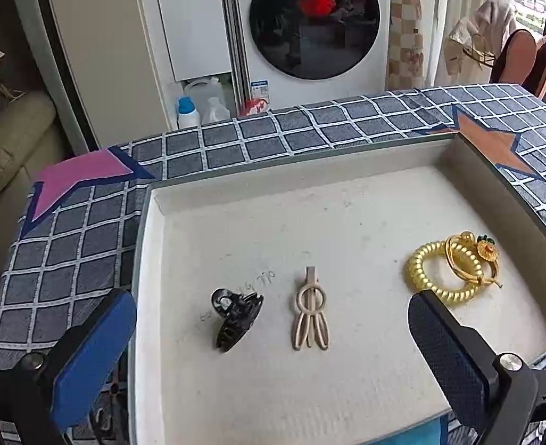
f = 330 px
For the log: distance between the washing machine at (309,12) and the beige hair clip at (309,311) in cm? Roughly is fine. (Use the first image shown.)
112 cm

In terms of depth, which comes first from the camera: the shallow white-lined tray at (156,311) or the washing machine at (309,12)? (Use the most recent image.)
the shallow white-lined tray

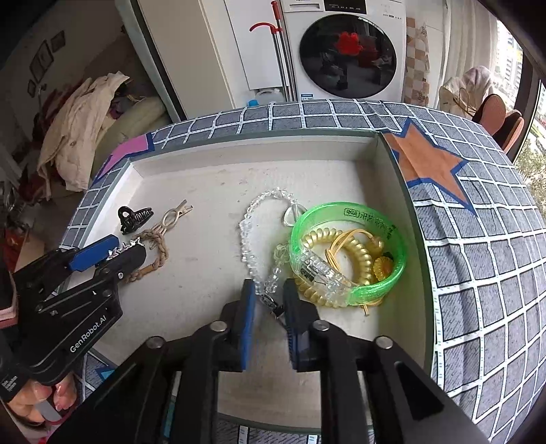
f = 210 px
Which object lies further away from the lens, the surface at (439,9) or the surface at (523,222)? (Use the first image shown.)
the surface at (439,9)

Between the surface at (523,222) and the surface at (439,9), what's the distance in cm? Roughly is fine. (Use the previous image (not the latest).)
144 cm

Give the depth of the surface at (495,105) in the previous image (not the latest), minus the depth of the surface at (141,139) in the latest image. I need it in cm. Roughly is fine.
5 cm

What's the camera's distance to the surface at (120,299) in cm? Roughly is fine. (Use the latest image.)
15 cm

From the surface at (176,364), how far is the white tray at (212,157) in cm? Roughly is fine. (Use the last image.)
19 cm

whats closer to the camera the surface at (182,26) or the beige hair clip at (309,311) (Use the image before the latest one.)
the beige hair clip at (309,311)

